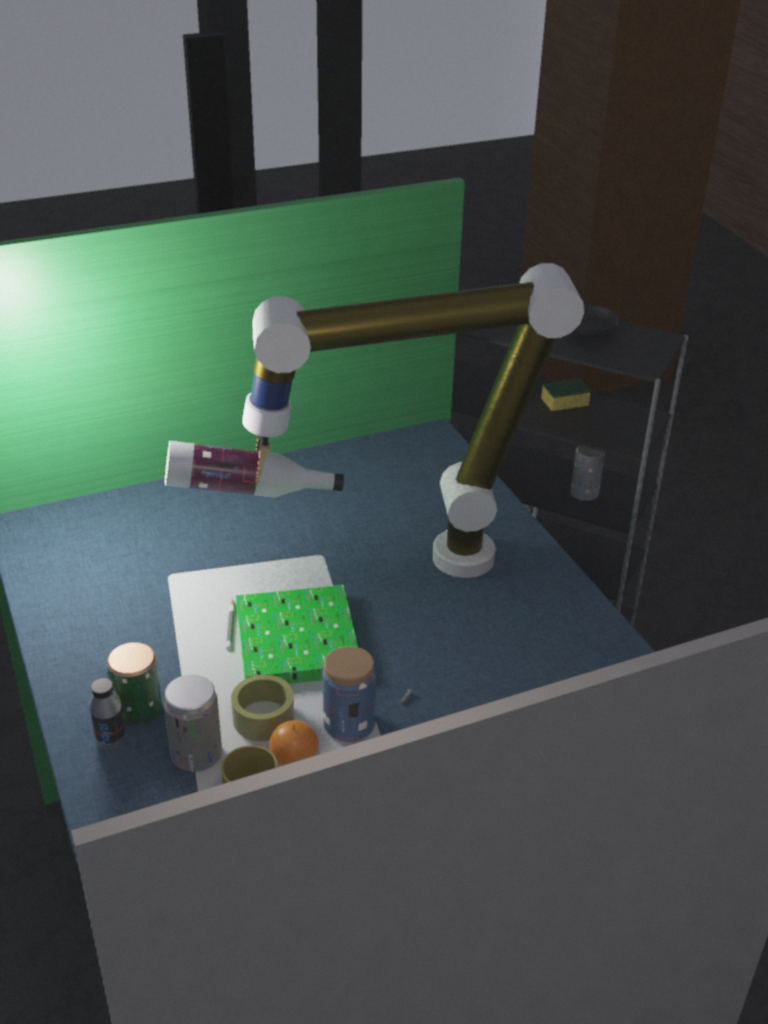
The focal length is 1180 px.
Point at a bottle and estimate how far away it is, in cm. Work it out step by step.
Location: (241, 471)
Edges: (167, 463), (343, 483)
Size in pixels = √((343 − 167)² + (483 − 463)²) = 177 px
True size ≈ 30.1 cm
Distance = focal length × true size ÷ size in pixels = 1180 × 30.1 ÷ 177 = 200.7 cm
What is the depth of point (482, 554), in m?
2.134
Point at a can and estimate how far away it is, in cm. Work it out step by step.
Location: (135, 682)
Edges: (128, 644), (141, 723)
Size in pixels = √((141 − 128)² + (723 − 644)²) = 80 px
True size ≈ 12.5 cm
Distance = focal length × true size ÷ size in pixels = 1180 × 12.5 ÷ 80 = 184.4 cm
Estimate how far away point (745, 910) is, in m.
1.796
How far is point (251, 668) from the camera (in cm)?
189.3
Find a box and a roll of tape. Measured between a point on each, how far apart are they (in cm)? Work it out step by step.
Box: pixel (293, 631), depth ≈ 196.7 cm
Roll of tape: pixel (260, 693), depth ≈ 186.1 cm
Gap in the image plane ≈ 9.8 cm
Depth gap = 196.7 − 186.1 = 10.6 cm
Distance = √(gap in the image plane² + depth gap²) = √(9.8² + 10.6²) = 14.4 cm
